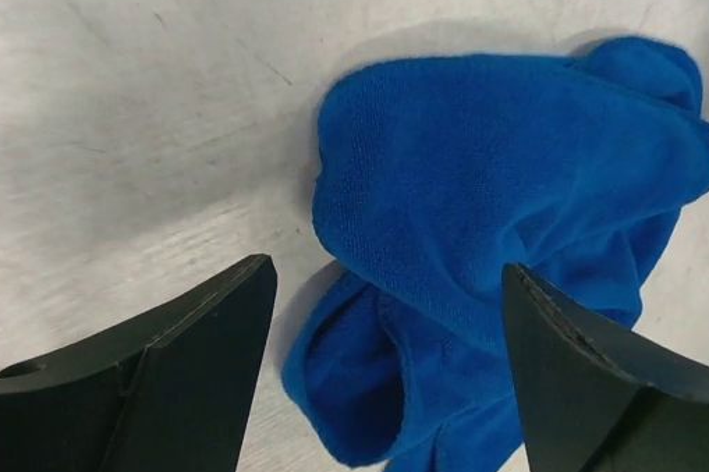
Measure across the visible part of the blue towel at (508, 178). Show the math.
Real span ≈ 23.4 cm
Edges: (298, 404), (640, 37)
Apparent span = sqrt((640 - 298)^2 + (404 - 37)^2) = 502 px
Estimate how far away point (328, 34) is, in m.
0.20
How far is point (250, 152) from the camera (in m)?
0.20
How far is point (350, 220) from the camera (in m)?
0.19
